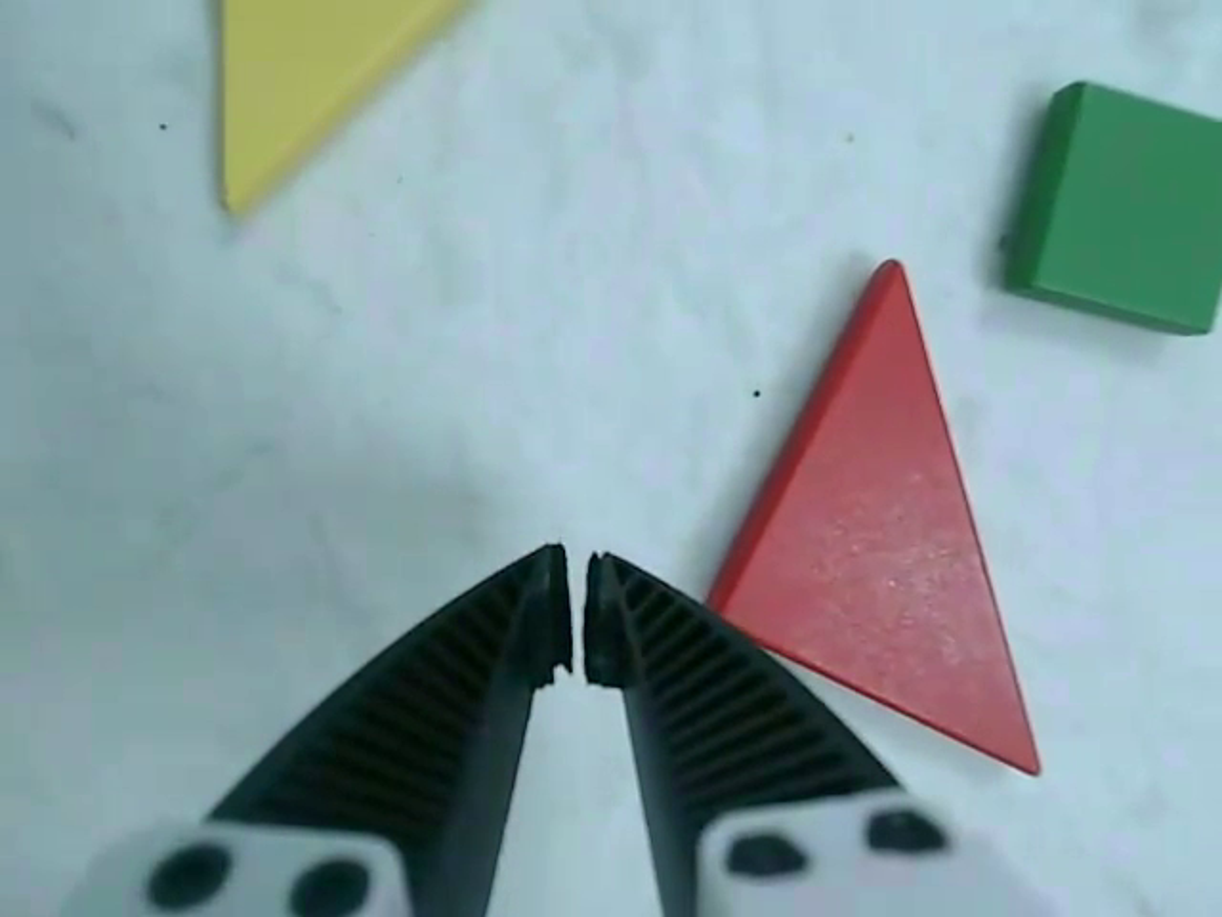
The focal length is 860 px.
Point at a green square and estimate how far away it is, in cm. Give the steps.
Position in the image: (1127, 205)
Opposite edges: (1100, 314), (1154, 101)
Span in the image = √((1154 − 1100)² + (314 − 101)²) = 220 px
Actual span ≈ 3.4 cm
Depth = focal length × actual span / span in the image = 860 × 3.4 / 220 = 13.3 cm
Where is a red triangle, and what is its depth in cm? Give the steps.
Position in the image: (886, 554)
Opposite edges: (713, 587), (971, 515)
Span in the image = √((971 − 713)² + (587 − 515)²) = 268 px
Actual span ≈ 4.4 cm
Depth = focal length × actual span / span in the image = 860 × 4.4 / 268 = 14.1 cm
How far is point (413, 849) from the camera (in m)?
0.077
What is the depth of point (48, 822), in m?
0.147
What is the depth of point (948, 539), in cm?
14.2
